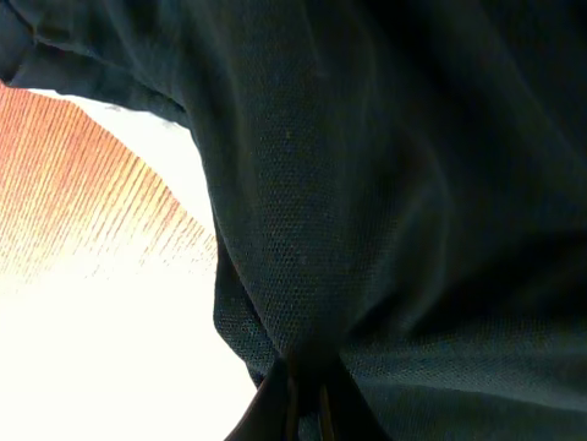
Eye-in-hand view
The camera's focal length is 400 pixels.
Input: 20 cm: is the black T-shirt at pixel (442, 184) farther than that from the camera? Yes or no?
Output: No
Input: What's farther from the viewpoint: pixel (66, 324) or pixel (500, 162)?
Output: Pixel (66, 324)
Input: Please report the distance between the lens and pixel (572, 352).
Output: ~14.0 cm
Input: Which is nearer in depth, pixel (91, 192) or pixel (330, 17)?
Output: Pixel (330, 17)
Input: How far from pixel (66, 324) is the black T-shirt at pixel (442, 184)?
Output: ~20.9 cm
Input: Can you tell how far pixel (31, 284) is from the camera?
Output: ~22.2 cm
Input: Estimate the camera's range to pixel (143, 235).
Output: ~19.7 cm
